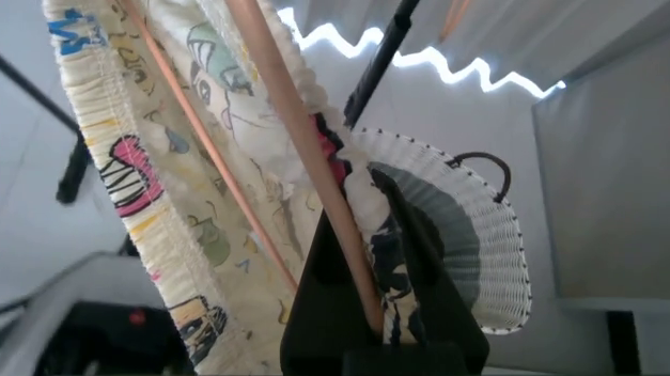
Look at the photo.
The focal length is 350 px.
Q: How far away does point (81,365) sit from the point where this was shot, in cm?
A: 71.8
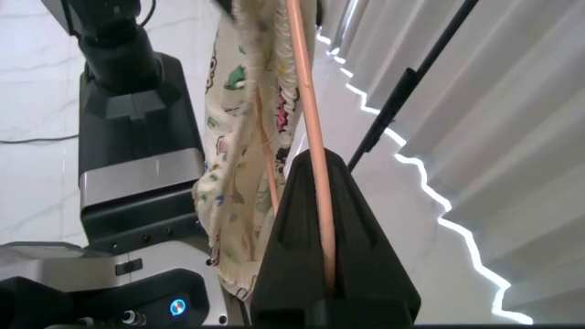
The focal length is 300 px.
Q: How far away does point (354,131) sit from the point where this was shot, in cm?
A: 161.1
